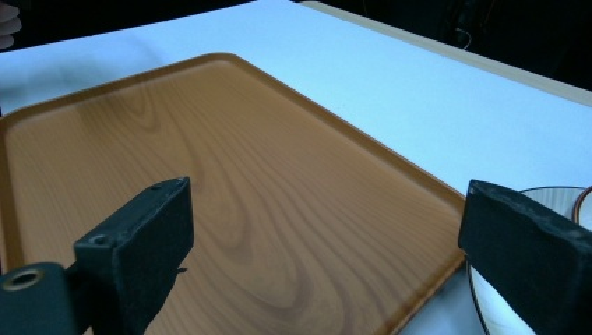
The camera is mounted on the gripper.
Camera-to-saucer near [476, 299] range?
~14.9 centimetres.

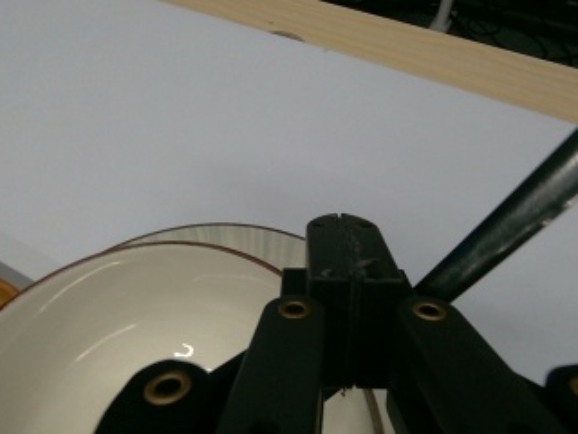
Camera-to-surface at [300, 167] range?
~22.5 centimetres.

